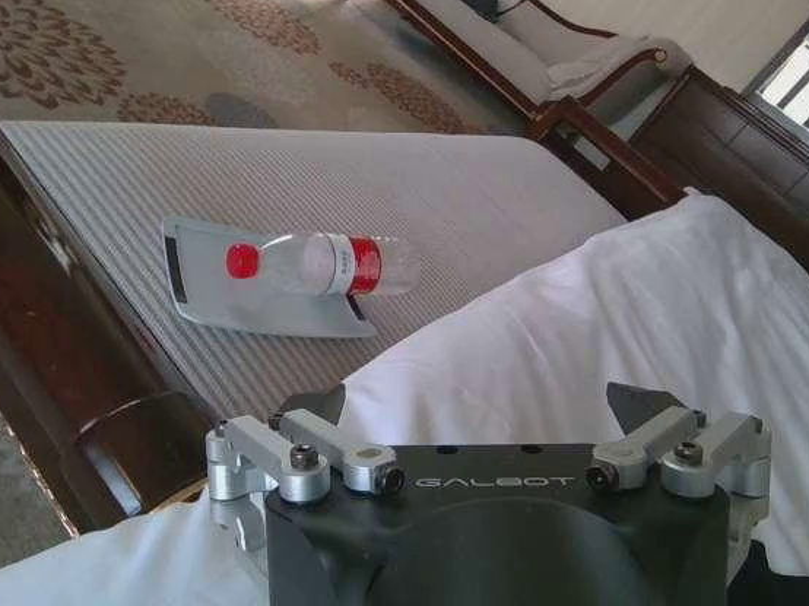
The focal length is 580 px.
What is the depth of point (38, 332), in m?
0.27
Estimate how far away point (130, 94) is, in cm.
151.3
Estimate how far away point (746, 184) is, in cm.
283.9
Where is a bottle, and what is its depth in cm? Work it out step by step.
Location: (303, 263)
Endpoints: (323, 234), (323, 294)
Size in pixels = 294 - 234 = 60 px
Physical size ≈ 6.0 cm
Depth = focal length * physical size / size in pixels = 580 * 6.0 / 60 = 58.0 cm
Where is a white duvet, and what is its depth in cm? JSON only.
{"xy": [682, 303], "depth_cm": 69.4}
